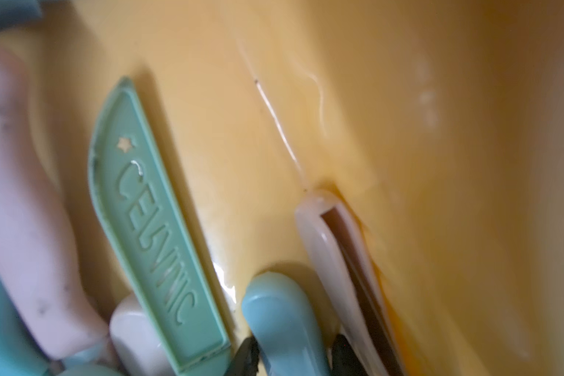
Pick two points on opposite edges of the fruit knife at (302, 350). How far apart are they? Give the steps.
Physical size ≈ 2.0 cm
Endpoints: (268, 365), (322, 343)
Apparent size = sqrt((322 - 268)^2 + (365 - 343)^2) = 58 px
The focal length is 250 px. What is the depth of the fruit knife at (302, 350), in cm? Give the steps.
Distance = focal length * physical size / apparent size = 250 * 2.0 / 58 = 8.6 cm
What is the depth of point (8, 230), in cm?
6.4
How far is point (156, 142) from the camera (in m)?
0.074
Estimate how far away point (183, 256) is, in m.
0.080
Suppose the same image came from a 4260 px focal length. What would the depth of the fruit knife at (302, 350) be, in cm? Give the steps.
Distance = focal length * physical size / apparent size = 4260 * 2.0 / 58 = 146.9 cm
